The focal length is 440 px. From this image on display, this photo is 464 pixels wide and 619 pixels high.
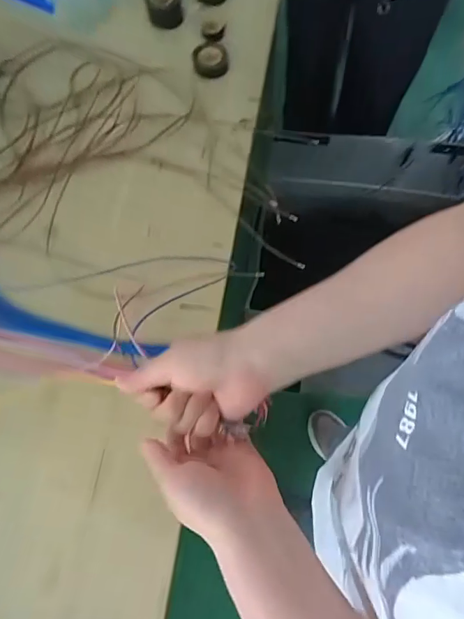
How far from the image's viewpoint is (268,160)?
1.044m

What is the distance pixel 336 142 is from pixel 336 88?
432mm

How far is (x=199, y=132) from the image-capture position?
2.210 ft

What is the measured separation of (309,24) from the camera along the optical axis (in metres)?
0.996

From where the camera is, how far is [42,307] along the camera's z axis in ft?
2.010

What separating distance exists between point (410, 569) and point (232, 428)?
0.612 ft

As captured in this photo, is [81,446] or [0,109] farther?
[0,109]

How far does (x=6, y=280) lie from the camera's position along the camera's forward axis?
628 mm

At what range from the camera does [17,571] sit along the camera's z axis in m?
0.513

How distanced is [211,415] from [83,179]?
478mm

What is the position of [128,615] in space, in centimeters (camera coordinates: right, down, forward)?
(-11.4, 34.8, 49.9)

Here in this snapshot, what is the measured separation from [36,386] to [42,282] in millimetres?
141

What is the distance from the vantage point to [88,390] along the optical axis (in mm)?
574

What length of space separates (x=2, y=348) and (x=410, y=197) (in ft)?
3.119

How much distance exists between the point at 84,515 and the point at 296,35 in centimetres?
106.4

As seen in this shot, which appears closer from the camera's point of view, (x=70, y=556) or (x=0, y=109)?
(x=70, y=556)

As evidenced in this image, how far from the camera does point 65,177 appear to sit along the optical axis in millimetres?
681

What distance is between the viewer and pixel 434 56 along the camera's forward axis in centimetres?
117.3

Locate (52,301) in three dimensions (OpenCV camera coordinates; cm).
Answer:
(-23.7, -0.7, 61.0)

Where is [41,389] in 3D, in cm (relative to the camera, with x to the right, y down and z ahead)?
(-24.0, 10.4, 57.8)
